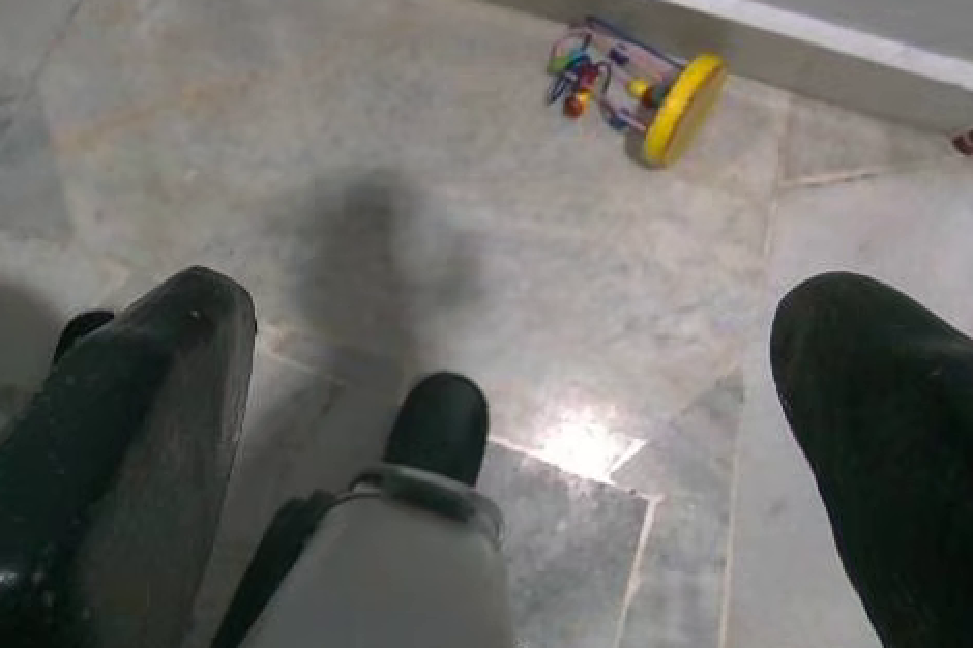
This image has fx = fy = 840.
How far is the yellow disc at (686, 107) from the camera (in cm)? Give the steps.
Physical size: about 8.2 cm
Opposite edges: (654, 164), (716, 56)
Size in the image = sqrt((716 - 654)^2 + (164 - 56)^2) = 125 px
Distance from the camera = focal length * physical size / size in the image = 840 * 8.2 / 125 = 55.1 cm
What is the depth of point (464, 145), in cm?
65.5
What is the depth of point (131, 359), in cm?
7.3
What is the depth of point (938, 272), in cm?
62.3
